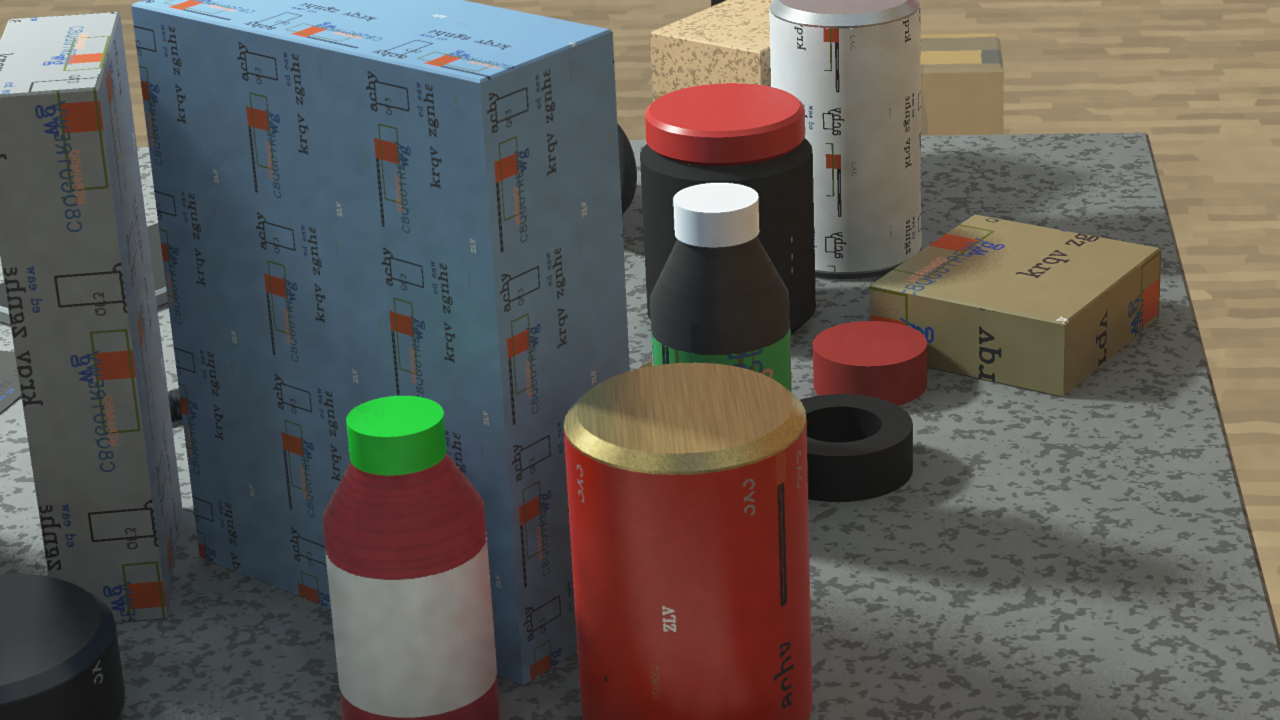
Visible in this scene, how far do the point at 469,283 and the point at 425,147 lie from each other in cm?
4.4

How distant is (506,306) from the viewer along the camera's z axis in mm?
839

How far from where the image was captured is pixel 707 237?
94.3cm

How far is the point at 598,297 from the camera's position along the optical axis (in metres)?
0.87

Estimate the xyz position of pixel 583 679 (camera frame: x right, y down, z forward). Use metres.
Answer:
(-0.018, 0.100, 0.849)

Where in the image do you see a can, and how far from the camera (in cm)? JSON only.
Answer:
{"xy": [856, 125], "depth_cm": 117.0}

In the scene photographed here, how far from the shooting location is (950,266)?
1.12m

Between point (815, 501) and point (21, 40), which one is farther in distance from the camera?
point (815, 501)

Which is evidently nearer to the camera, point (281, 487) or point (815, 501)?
point (281, 487)

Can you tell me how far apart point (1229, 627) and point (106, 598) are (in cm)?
38.4

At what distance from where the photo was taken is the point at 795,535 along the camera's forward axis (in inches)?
32.29

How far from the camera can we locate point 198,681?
0.90 metres

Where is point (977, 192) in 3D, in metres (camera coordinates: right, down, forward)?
(0.162, -0.080, 1.297)

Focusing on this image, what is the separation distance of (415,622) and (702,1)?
382.3 centimetres

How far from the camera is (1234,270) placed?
11.103 feet

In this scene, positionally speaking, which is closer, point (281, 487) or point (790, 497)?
point (790, 497)

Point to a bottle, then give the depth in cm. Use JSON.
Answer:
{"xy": [409, 572], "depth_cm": 82.6}

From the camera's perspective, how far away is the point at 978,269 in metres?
1.12

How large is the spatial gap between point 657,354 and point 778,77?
25.4 centimetres
